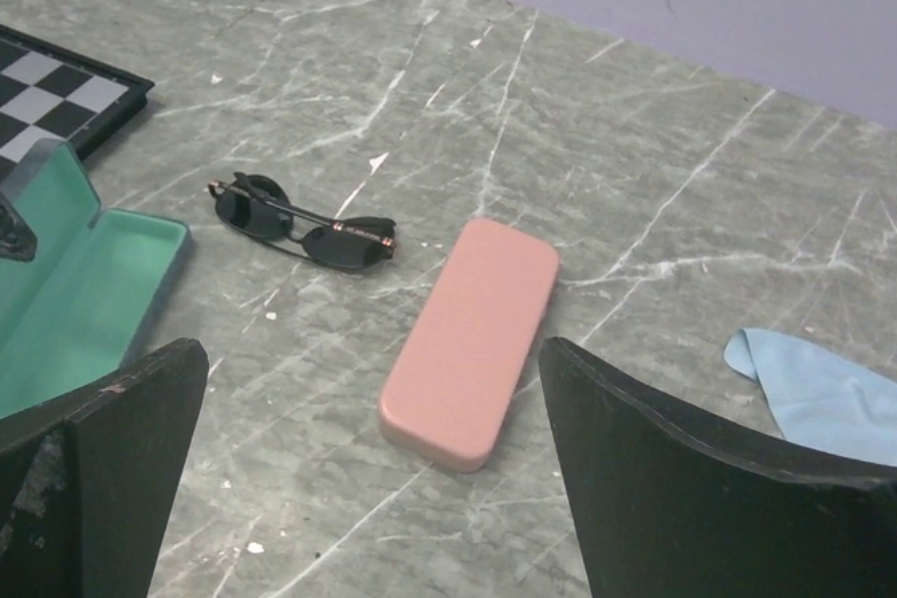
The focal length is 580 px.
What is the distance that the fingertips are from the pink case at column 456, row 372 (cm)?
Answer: approx 19.6 cm
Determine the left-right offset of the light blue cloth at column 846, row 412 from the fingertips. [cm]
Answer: From here, 29.0 cm right.
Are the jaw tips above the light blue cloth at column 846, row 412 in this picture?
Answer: Yes.
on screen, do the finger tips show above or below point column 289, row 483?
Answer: In the picture, the finger tips are above point column 289, row 483.
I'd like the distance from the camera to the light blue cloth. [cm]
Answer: Depth: 35.9 cm.
